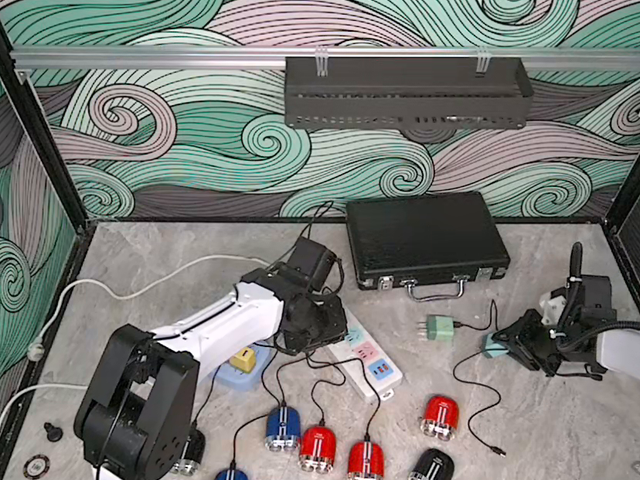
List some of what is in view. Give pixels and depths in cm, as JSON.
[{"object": "green charger adapter", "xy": [435, 327], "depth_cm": 103.1}, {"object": "black shaver", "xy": [434, 471], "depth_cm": 85.3}, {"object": "black briefcase", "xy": [428, 260], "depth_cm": 107.1}, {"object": "white power cord", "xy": [34, 351], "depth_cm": 105.1}]
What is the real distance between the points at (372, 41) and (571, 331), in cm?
57.3
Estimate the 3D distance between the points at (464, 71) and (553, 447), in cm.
64.7
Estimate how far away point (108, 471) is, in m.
0.549
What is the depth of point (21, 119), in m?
1.048
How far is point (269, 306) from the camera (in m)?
0.664
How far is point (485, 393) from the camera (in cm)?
97.1
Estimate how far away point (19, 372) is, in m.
1.046
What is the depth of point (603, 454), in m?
0.901
